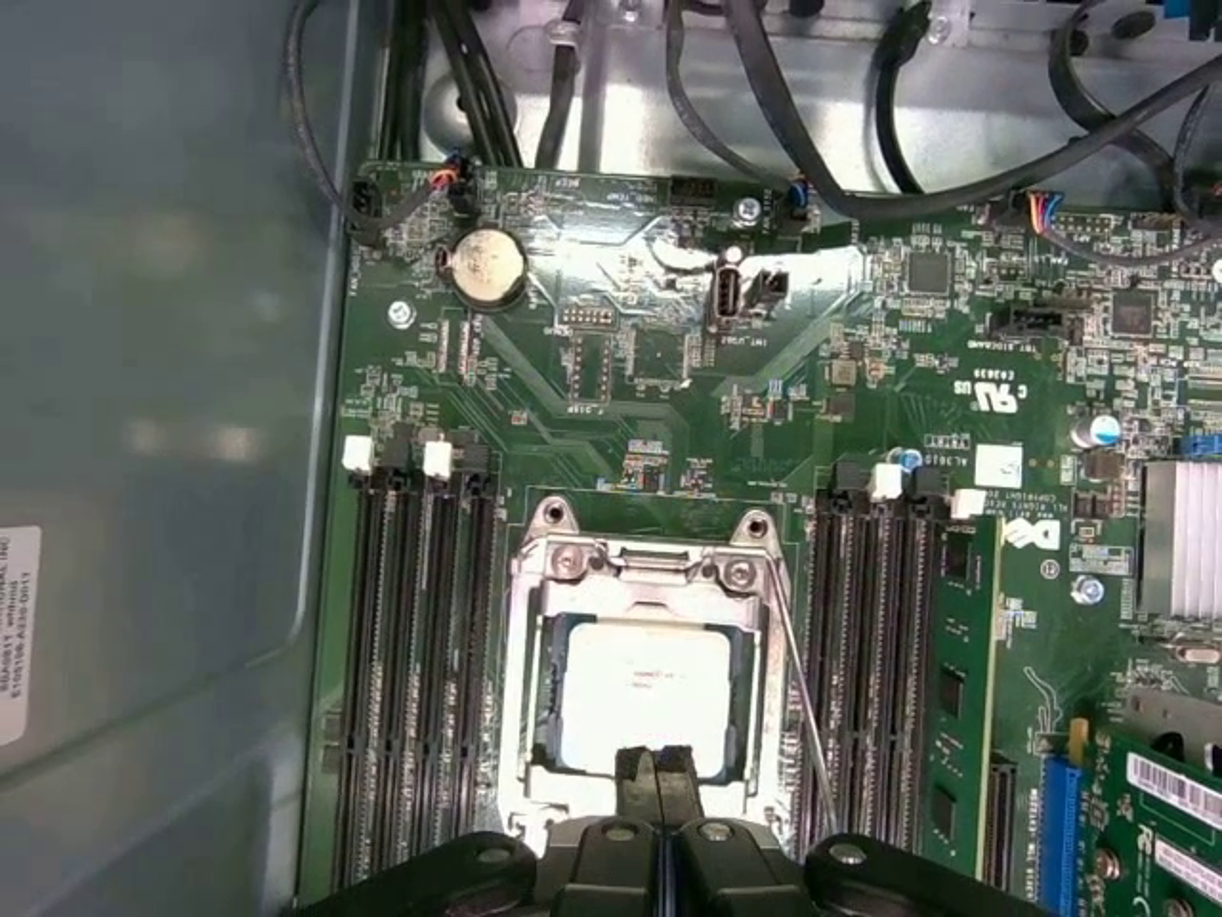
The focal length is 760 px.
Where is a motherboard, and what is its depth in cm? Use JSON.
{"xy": [659, 421], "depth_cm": 21.0}
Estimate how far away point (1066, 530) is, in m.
0.21
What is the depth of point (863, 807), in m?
0.20
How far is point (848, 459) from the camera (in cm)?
21.0
